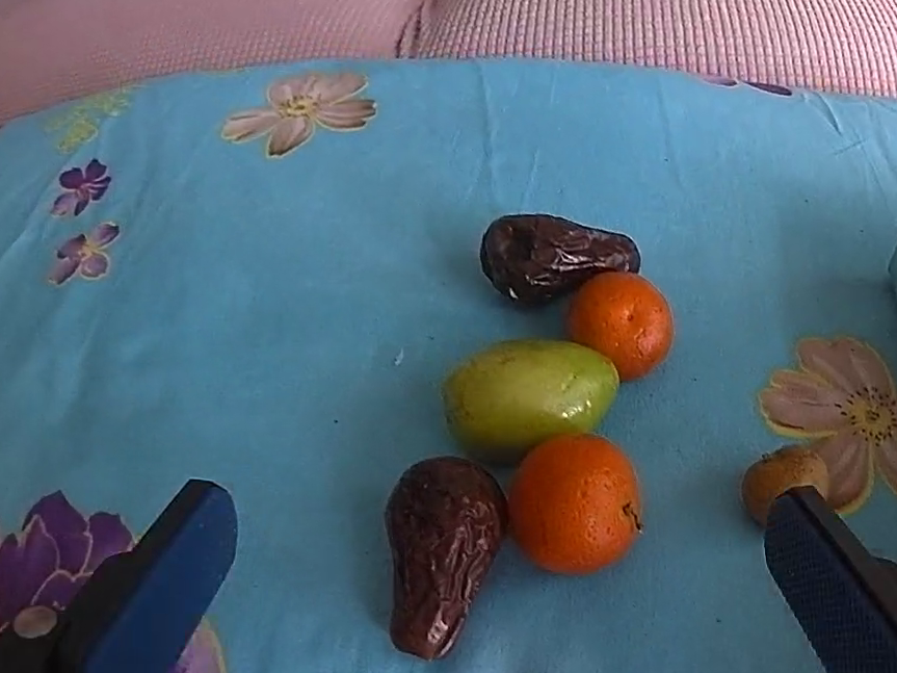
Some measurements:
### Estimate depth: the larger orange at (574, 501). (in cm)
15.6 centimeters

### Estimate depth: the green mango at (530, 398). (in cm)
18.1 centimeters

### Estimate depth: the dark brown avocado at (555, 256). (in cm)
21.6 centimeters

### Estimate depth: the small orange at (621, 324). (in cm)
20.3 centimeters

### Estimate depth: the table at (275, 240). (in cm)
27.0 centimeters

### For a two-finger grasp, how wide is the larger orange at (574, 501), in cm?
3.6 centimeters

